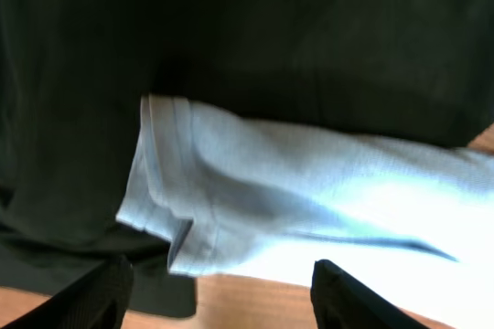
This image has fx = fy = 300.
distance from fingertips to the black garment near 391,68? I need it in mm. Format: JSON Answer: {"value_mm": 110}
